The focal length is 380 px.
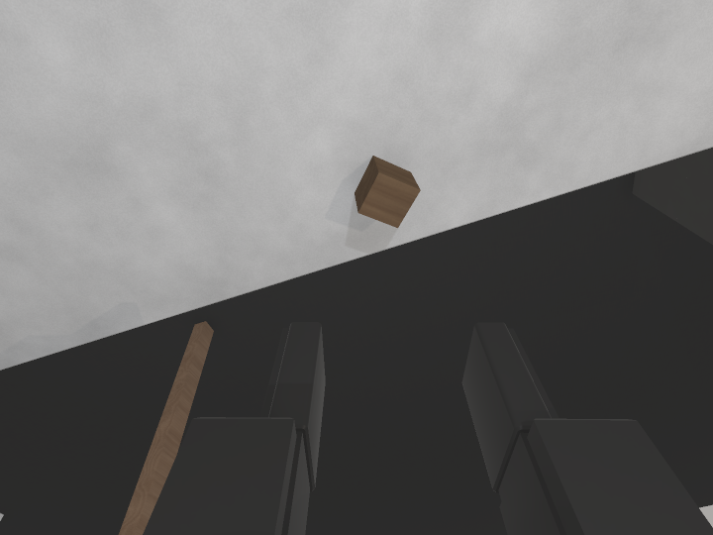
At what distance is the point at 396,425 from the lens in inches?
81.09

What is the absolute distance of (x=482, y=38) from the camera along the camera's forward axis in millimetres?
173

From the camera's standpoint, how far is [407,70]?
17.9cm

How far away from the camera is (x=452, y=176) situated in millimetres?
213

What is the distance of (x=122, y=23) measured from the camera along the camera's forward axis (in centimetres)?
15.9

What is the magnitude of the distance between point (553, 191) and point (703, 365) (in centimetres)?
250.6

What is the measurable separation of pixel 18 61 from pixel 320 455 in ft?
7.63

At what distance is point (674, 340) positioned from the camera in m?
1.83

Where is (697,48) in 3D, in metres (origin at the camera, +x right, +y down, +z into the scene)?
(0.166, -0.107, 0.184)

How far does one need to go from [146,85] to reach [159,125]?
0.02m

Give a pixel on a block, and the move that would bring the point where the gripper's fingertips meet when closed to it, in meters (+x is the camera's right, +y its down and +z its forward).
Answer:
(385, 192), offset (0.004, -0.062, 0.083)

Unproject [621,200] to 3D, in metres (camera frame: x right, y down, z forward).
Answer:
(0.937, -0.237, 1.335)

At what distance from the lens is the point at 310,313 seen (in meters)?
1.52

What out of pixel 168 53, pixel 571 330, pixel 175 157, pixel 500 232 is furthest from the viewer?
pixel 571 330

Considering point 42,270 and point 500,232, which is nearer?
point 42,270

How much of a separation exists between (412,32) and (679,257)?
1.86m

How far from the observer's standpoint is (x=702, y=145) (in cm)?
21.5

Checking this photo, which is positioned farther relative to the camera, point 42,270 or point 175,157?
point 42,270
